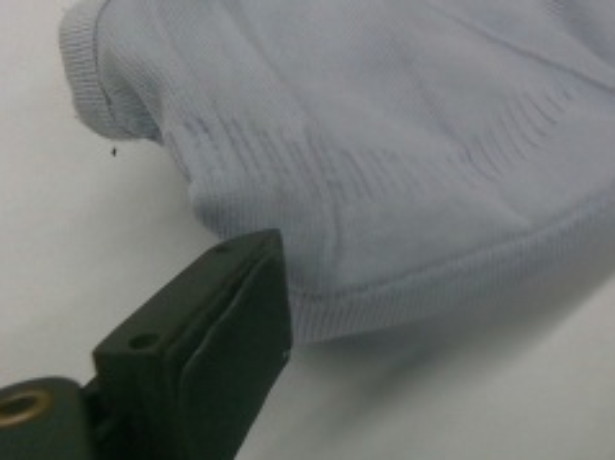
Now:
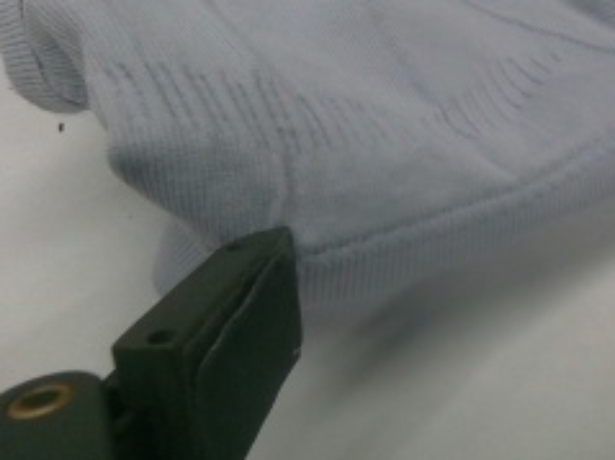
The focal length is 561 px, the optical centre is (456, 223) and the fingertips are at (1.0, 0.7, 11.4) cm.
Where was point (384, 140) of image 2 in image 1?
[417, 189]
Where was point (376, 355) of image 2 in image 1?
[390, 381]
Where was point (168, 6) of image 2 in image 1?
[223, 53]
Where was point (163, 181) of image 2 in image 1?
[235, 226]
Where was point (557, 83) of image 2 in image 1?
[569, 124]
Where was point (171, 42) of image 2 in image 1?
[238, 99]
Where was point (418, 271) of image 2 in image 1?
[443, 305]
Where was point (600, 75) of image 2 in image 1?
[606, 118]
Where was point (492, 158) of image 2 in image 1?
[511, 203]
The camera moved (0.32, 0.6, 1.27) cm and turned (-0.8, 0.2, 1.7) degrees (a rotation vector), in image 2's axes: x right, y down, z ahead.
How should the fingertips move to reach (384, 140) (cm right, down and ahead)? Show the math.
Match in image 1: (417, 189)
Lens distortion: small
Corrected for the turn = (417, 189) rotated by (0.8, -0.2, -1.7) degrees = (414, 182)
Parallax in y = 182 - 140 = 42 px
Pixels from centre = 182 - 223 = -41 px
Depth = (focal length × move down - pixels from centre × move ahead) / parallax = (561 × 0.6 - (-41) × 1.27) / 42 = (336.6 - (-52.07)) / 42 = 388.67 / 42 = 9.3 cm
Right of the camera = (x - centre x) × depth / focal length = (384 - 456) × 9.3 / 561 = -1.2 cm
Down from the camera = (y - centre y) × depth / focal length = (140 - 223) × 9.3 / 561 = -1.4 cm
From the fingertips = (right, down, depth) - fingertips = (-1.2, -1.4, 9.3) - (1.0, 0.7, 11.4) = (-2.2, -2.1, -2.1) cm
Between the fingers? no
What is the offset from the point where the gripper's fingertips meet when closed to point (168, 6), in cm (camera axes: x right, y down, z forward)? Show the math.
Match in image 1: (223, 53)
Lens distortion: small
Corrected for the turn = (223, 53) rotated by (0.8, -0.2, -1.7) degrees = (215, 51)
Parallax in x = 215 - 168 = 47 px
Pixels from centre = 215 - 456 = -241 px
Depth = (focal length × move right - pixels from centre × move ahead) / parallax = (561 × 0.32 - (-241) × 1.27) / 47 = (179.52 - (-306.07)) / 47 = 485.59 / 47 = 10.3 cm
Right of the camera = (x - centre x) × depth / focal length = (168 - 456) × 10.3 / 561 = -5.3 cm
Down from the camera = (y - centre y) × depth / focal length = (6 - 223) × 10.3 / 561 = -4.0 cm
From the fingertips = (right, down, depth) - fingertips = (-5.3, -4.0, 10.3) - (1.0, 0.7, 11.4) = (-6.3, -4.7, -1.1) cm
Between the fingers? no
